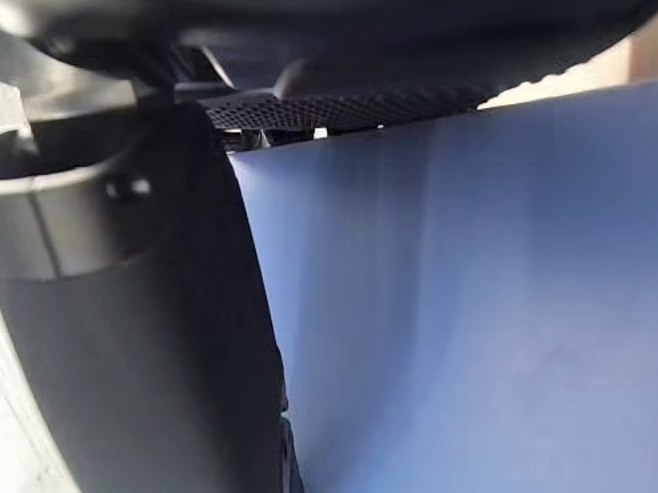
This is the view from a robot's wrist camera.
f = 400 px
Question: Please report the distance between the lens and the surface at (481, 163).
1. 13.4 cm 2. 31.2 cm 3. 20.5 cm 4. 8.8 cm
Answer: 4

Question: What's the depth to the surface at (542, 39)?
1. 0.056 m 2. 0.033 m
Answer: 1

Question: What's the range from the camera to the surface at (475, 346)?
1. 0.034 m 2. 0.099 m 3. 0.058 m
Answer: 2

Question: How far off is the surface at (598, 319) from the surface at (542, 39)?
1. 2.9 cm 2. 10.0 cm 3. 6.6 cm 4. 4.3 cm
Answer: 3

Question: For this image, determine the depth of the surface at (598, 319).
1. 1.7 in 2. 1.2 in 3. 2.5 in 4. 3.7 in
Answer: 4

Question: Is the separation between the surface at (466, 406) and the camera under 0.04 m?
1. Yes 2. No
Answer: 2

